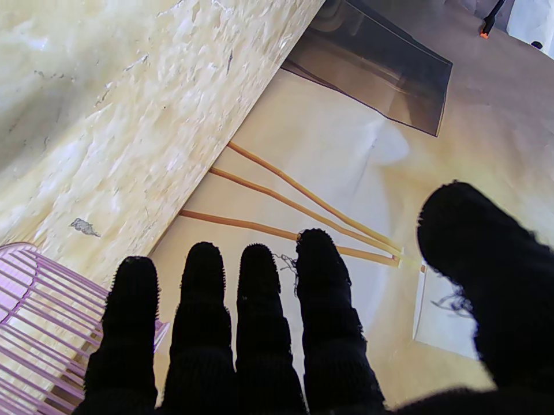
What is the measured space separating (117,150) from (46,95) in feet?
0.28

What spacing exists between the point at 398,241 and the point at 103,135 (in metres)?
0.48

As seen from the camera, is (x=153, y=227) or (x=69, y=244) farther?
(x=153, y=227)

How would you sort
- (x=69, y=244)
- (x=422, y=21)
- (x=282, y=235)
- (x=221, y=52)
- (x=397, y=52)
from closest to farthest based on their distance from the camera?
(x=69, y=244) → (x=221, y=52) → (x=282, y=235) → (x=397, y=52) → (x=422, y=21)

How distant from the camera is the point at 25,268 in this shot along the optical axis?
197 millimetres

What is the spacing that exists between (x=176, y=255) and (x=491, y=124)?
2.482 ft

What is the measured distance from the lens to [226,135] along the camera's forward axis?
0.53 meters

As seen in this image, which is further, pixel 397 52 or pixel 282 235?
pixel 397 52

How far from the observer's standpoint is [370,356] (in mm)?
454

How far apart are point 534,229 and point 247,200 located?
0.57 m

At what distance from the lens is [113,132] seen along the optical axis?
0.21 m

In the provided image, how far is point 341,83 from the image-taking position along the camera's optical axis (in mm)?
704

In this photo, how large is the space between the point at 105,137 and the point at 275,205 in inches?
13.90

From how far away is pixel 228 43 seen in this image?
31.7 cm

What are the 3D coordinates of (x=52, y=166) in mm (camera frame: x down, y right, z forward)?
(-23, -124, 174)

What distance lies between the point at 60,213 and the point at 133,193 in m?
0.10

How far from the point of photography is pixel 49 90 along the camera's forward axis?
0.474 ft

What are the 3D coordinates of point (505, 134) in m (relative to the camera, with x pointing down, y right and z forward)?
(-0.171, 0.535, 0.730)

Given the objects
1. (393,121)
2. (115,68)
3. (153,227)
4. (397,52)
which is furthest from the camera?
(397,52)

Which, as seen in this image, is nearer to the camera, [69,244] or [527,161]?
[69,244]

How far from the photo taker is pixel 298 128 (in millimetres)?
621

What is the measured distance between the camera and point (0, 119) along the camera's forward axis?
0.13m

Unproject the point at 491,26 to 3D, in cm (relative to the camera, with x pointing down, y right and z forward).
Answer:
(-52.2, 61.7, 89.1)
